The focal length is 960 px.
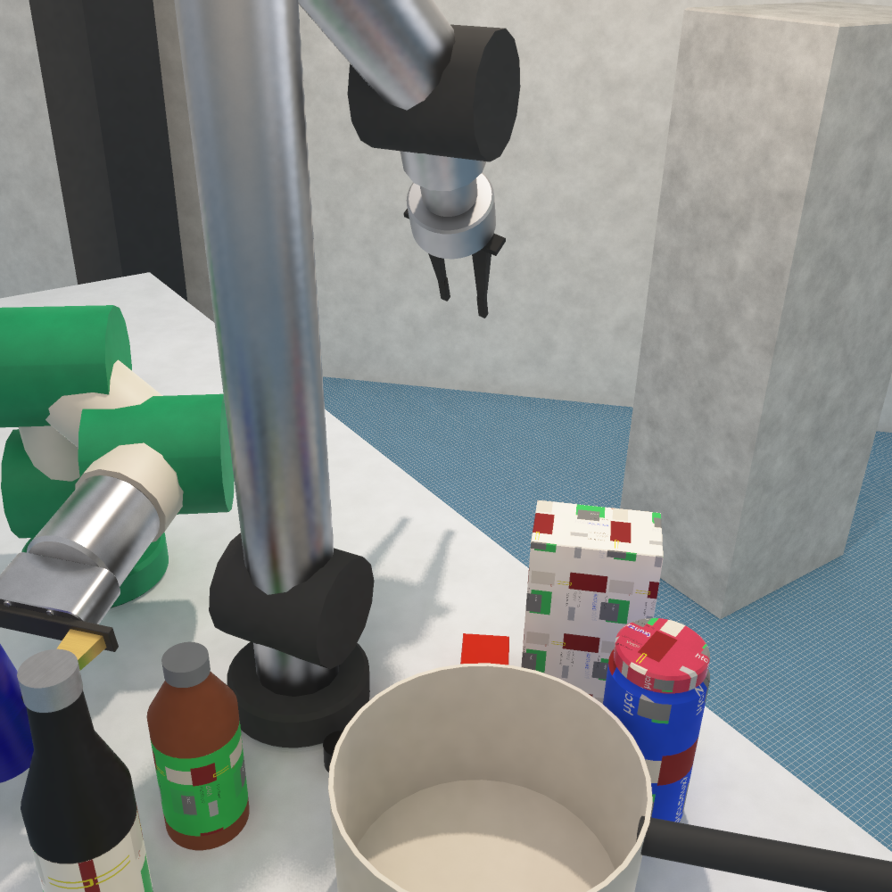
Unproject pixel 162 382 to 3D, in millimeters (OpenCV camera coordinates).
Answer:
(-398, -90, 1349)

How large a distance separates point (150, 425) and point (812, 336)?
1402mm

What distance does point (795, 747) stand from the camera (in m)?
1.749

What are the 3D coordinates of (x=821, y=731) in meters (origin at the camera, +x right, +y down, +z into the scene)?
(0.698, 0.530, 1.784)

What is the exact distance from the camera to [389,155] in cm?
272.6

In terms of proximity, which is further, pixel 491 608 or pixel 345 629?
pixel 491 608

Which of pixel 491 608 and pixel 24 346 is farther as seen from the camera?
pixel 491 608

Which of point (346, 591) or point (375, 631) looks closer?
point (346, 591)

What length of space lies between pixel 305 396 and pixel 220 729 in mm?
228

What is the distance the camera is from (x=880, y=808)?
163.2cm

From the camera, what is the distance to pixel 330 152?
9.027 feet

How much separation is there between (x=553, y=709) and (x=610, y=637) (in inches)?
3.82

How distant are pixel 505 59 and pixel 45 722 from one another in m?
0.517

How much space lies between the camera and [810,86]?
156.2 cm

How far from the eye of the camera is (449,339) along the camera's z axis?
296.1 centimetres

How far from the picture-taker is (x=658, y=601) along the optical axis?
2.115 metres

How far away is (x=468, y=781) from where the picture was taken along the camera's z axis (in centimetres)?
73.3
